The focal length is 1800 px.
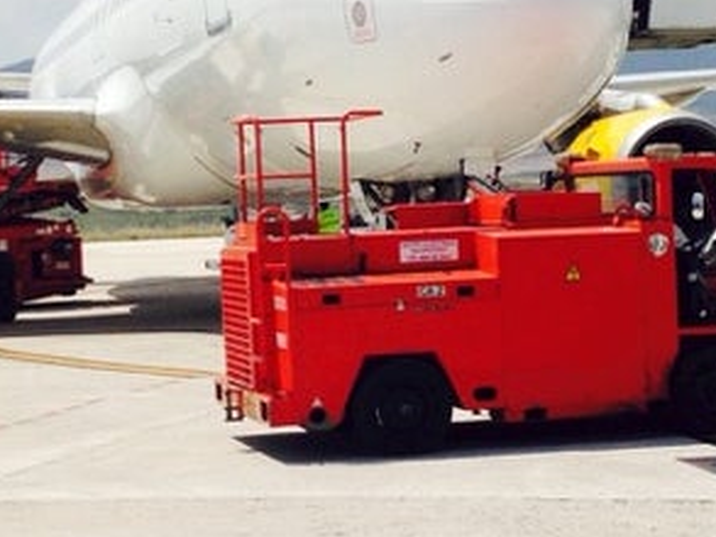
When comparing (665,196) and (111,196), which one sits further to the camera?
(111,196)

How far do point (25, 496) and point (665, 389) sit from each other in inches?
145

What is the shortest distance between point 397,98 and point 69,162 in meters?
10.3

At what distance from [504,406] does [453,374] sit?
0.35 metres

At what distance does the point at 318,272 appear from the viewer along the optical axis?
10.2 m

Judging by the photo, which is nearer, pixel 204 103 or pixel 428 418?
pixel 428 418

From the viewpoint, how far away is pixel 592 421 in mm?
11241

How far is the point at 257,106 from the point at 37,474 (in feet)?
19.8

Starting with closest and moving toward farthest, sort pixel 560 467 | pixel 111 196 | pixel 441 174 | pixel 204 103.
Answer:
pixel 560 467, pixel 441 174, pixel 204 103, pixel 111 196

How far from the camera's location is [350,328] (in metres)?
9.84

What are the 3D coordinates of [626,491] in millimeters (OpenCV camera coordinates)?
(1273, 1059, 8488)

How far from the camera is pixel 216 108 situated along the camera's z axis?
54.2 ft

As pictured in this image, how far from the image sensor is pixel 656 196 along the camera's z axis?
10.4 metres

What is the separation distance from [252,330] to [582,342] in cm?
186

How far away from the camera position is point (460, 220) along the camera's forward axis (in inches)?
436

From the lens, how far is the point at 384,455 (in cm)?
993

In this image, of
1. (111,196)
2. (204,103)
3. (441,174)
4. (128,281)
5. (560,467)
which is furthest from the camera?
(128,281)

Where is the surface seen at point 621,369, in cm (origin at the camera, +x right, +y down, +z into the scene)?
(150, 58, 1018)

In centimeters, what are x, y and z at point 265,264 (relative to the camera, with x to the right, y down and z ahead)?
(-52, -2, 1012)

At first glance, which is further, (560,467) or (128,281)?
(128,281)

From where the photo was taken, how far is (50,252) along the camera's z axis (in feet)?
83.8

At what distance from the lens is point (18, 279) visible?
82.5 feet

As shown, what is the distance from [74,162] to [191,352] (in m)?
5.89
